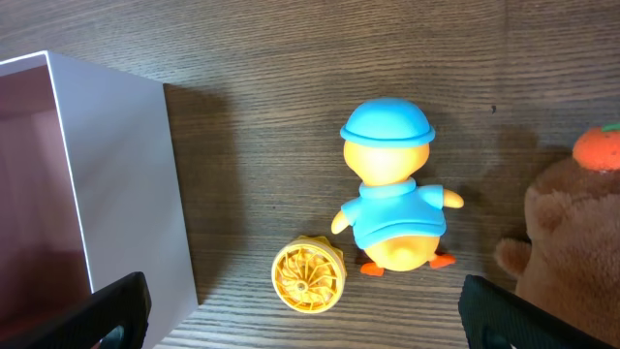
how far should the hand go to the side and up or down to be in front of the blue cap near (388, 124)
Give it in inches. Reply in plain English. Jog 1.7 inches right and 0.9 inches up.
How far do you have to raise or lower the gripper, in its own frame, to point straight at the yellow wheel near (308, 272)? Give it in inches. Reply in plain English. It's 3.1 inches down in the gripper's frame.
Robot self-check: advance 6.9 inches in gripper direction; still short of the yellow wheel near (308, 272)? No.
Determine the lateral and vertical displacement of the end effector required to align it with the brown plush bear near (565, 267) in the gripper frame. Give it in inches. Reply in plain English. Shift 4.8 inches right and 1.2 inches down.
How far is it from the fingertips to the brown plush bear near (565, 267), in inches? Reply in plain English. My estimate: 5.3 inches.
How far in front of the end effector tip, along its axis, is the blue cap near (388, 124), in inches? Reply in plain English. 3.8 inches ahead.
